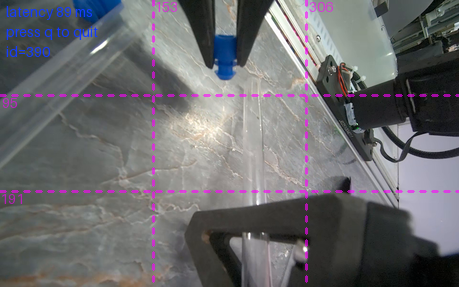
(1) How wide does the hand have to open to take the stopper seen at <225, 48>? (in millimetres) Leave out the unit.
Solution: 11
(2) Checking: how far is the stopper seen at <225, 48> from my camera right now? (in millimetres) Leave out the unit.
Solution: 81
